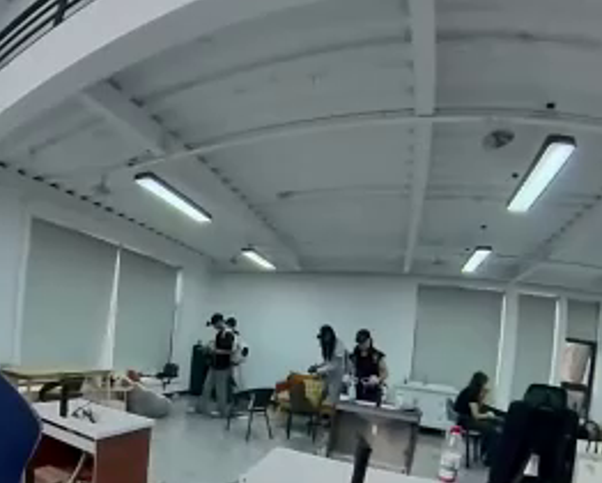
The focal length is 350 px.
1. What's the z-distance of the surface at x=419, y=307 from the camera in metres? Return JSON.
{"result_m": 5.47}
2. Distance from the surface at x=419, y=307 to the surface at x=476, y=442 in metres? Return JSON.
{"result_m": 2.08}
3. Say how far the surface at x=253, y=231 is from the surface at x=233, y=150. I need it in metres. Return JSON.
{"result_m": 1.68}
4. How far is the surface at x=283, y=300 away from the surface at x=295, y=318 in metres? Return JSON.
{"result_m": 0.34}
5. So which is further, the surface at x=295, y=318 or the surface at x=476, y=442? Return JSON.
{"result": "surface at x=295, y=318"}
